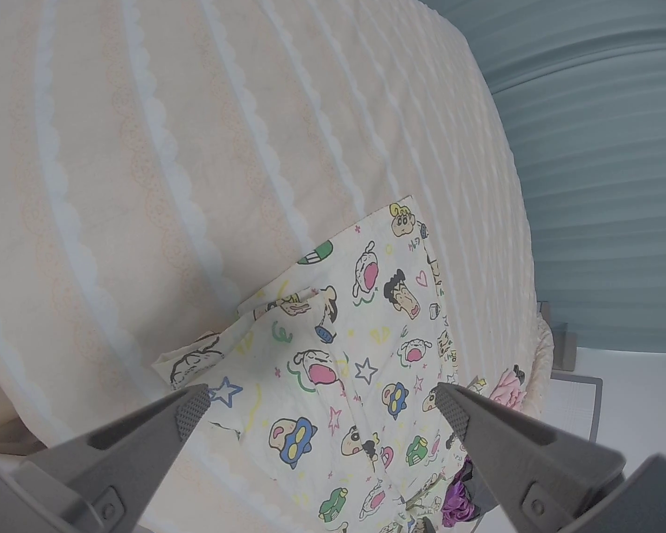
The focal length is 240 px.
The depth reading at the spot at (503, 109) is nine hundred eighty-six millimetres.
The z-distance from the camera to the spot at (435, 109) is three hundred ninety-six millimetres.
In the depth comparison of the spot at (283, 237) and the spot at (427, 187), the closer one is the spot at (283, 237).
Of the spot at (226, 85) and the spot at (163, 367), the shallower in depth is the spot at (163, 367).
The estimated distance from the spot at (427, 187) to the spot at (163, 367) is three hundred seventy-six millimetres.
